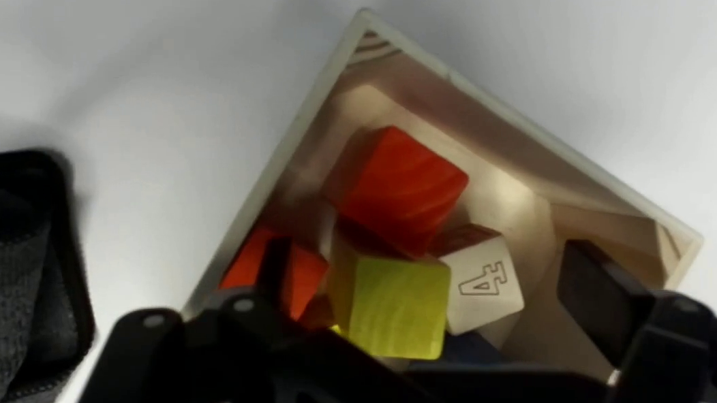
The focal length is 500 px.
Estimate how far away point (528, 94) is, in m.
0.214
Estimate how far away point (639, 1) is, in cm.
21.6
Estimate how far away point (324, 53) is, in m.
0.202
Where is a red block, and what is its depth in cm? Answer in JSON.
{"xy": [394, 187], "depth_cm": 14.9}
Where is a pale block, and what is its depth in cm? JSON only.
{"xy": [470, 246], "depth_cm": 18.8}
